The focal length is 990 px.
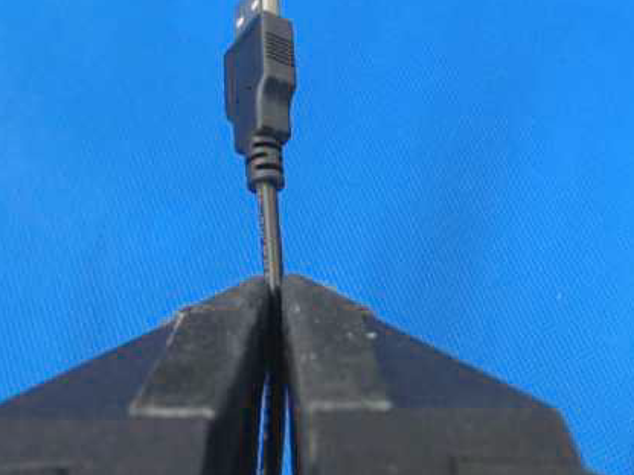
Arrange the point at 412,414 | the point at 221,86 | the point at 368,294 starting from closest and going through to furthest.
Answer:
the point at 412,414
the point at 368,294
the point at 221,86

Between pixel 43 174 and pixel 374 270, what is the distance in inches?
3.53

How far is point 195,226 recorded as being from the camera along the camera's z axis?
25.4 centimetres

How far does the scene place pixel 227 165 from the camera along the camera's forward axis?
0.867 ft

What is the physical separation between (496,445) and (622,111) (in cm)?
21.9

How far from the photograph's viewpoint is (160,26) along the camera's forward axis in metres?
0.284

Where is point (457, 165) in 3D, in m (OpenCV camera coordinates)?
(0.038, -0.020, 0.271)

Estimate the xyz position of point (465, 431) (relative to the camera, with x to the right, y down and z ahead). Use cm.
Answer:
(1.3, 1.7, 8.9)

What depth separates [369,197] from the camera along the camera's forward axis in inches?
10.36

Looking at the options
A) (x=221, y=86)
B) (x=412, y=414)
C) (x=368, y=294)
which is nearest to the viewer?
(x=412, y=414)

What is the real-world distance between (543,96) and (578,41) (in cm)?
2.5

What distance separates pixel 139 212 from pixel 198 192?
0.65 inches

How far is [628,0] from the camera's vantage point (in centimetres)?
30.7

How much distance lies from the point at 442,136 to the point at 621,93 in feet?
0.185

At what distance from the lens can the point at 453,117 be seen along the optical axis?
0.278 m

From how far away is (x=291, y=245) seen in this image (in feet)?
0.833

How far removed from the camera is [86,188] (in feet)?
0.841

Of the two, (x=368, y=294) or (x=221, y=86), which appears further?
(x=221, y=86)

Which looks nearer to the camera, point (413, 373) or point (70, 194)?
point (413, 373)

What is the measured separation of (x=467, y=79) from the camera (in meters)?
0.285

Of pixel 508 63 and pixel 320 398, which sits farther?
pixel 508 63

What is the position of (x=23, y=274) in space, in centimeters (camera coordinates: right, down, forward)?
(-7.3, 0.9, 24.3)

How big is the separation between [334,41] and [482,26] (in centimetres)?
4.5
